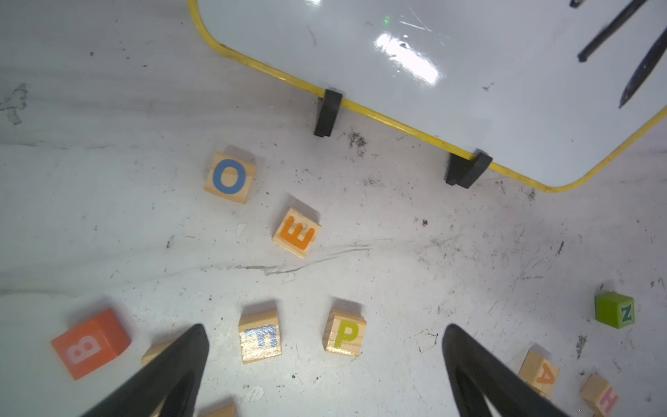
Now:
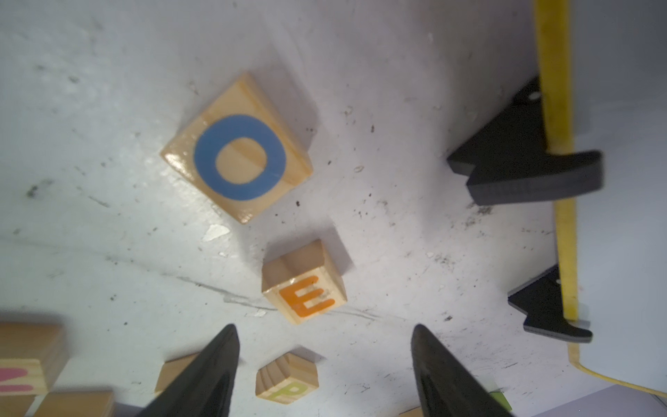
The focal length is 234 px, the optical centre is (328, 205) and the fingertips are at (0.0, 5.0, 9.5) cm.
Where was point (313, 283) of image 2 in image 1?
[293, 221]
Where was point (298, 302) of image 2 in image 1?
[294, 239]
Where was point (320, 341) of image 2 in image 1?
[346, 287]
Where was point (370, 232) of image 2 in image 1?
[312, 189]
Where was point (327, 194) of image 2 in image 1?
[277, 181]
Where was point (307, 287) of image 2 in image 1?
[292, 225]
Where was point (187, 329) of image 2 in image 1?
[254, 309]
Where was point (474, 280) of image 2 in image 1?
[407, 184]
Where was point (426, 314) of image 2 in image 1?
[402, 226]
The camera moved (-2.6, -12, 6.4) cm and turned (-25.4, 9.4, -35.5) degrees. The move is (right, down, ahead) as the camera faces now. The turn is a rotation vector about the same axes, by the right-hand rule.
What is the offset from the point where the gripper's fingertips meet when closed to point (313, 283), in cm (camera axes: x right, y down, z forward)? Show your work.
Match in image 1: (293, 221)
Lens distortion: small
Corrected for the turn = (293, 221) rotated by (25.4, -9.4, 35.5) degrees = (280, 78)
Parallax in y = 78 - 283 = -205 px
Pixels from centre = 78 - 205 = -127 px
Depth = (focal length * move down - pixels from centre * move ahead) / parallax = (234 * (-12) - (-127) * 6.4) / (-205) = (-2808 - (-812.8)) / (-205) = -1995.2 / (-205) = 9.7 cm
Right of the camera ~ -0.6 cm
Down from the camera ~ 3.0 cm
From the fingertips = (right, down, depth) - fingertips = (-0.6, 3.0, 9.7) - (0.0, 5.0, 9.5) = (-0.6, -2.0, 0.2) cm
If I closed now, would that point be between the fingertips? maybe
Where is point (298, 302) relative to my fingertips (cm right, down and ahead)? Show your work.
Match in image 1: (294, 239)
Lens distortion: small
Corrected for the turn = (294, 239) rotated by (25.4, -9.4, 35.5) degrees = (271, 97)
Parallax in y = 97 - 302 = -205 px
Pixels from centre = 97 - 205 = -108 px
Depth = (focal length * move down - pixels from centre * move ahead) / parallax = (234 * (-12) - (-108) * 6.4) / (-205) = (-2808 - (-691.2)) / (-205) = -2116.8 / (-205) = 10.3 cm
Right of the camera ~ -1.3 cm
Down from the camera ~ 4.0 cm
From the fingertips = (right, down, depth) - fingertips = (-1.3, 4.0, 10.3) - (0.0, 5.0, 9.5) = (-1.3, -1.0, 0.8) cm
If I closed now, would that point be between the fingertips? maybe
